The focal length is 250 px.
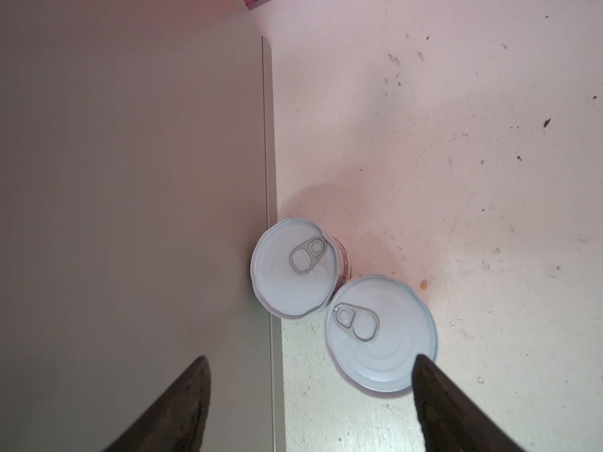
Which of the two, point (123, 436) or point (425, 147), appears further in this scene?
point (425, 147)

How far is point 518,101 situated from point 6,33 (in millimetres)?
334

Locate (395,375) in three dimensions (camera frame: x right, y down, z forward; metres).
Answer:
(0.062, 0.093, 0.167)

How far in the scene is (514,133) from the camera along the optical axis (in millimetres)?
222

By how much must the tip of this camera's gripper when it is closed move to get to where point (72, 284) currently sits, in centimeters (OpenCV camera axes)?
(-9.1, -2.9, 0.8)

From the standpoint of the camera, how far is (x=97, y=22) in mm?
125

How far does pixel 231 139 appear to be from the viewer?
8.95 inches

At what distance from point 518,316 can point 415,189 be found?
4.97 inches

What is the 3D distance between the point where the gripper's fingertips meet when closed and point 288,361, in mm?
174

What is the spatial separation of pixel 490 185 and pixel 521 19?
16.0 centimetres

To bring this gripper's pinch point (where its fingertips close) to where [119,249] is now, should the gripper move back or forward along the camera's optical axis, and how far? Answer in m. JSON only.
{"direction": "forward", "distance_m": 0.027}

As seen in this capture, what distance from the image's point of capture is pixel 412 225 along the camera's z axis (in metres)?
0.237

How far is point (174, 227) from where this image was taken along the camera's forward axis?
15.5 cm

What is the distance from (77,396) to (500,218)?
0.289 meters

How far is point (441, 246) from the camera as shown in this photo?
0.736ft

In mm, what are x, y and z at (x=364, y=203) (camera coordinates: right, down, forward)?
(64, -21, 256)

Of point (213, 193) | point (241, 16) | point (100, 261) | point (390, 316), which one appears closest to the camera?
point (100, 261)

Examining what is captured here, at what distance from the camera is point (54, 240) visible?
98 mm

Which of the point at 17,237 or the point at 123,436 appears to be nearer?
the point at 123,436

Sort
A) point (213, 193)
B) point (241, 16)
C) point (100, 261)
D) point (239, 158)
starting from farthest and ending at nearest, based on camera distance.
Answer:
point (241, 16)
point (239, 158)
point (213, 193)
point (100, 261)

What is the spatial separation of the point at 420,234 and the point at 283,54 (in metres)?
0.274

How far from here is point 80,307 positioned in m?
0.104

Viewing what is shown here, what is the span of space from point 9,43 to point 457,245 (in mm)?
284

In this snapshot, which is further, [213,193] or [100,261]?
[213,193]

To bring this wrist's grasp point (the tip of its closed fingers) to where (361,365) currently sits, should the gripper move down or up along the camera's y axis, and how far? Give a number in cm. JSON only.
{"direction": "down", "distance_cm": 4.0}

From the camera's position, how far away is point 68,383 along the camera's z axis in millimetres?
98

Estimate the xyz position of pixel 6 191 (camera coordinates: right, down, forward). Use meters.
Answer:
(-0.099, -0.011, 0.087)
